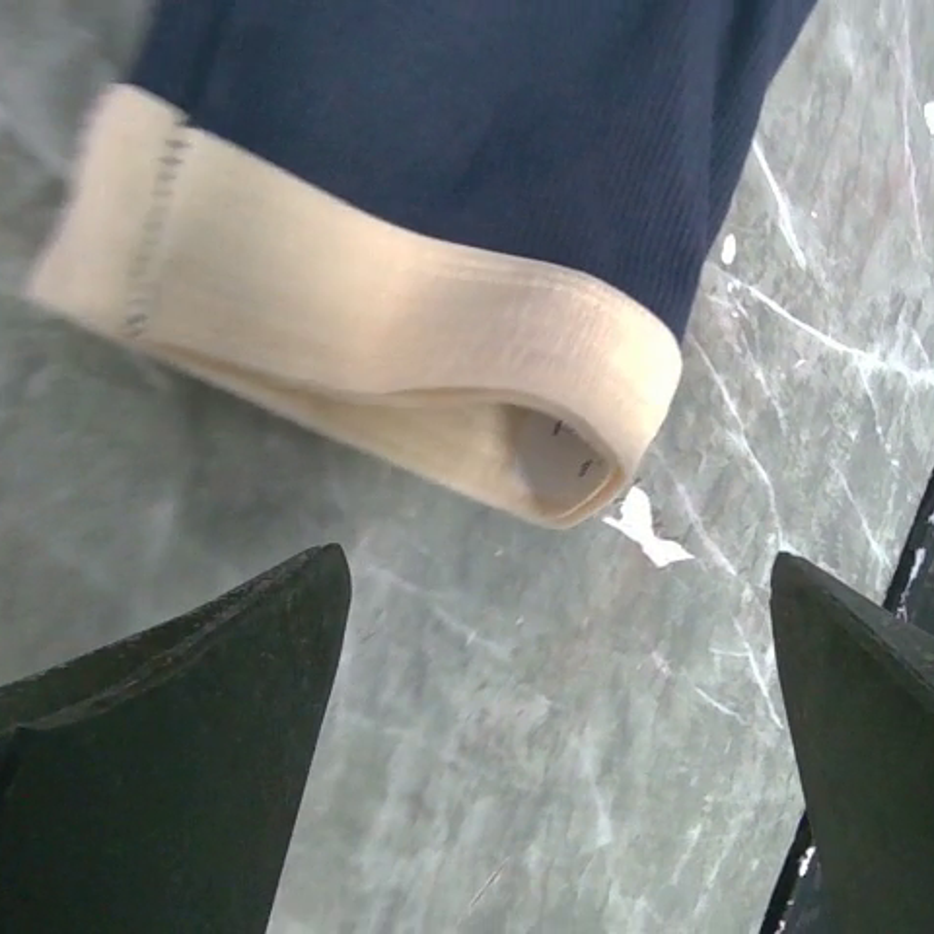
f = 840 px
- tool tip to the navy cloth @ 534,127: 9.5 cm.
- tool tip to the pale beige waistband @ 452,355: 4.7 cm.
